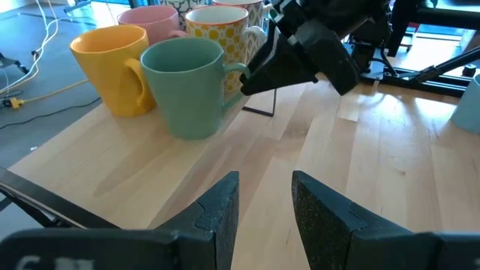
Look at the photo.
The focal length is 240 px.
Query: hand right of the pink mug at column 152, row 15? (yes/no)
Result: yes
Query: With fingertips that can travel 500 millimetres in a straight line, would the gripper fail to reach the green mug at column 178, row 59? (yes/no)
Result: no
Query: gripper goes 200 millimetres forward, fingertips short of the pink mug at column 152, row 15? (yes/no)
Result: yes
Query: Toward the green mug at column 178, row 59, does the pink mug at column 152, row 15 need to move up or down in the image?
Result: down
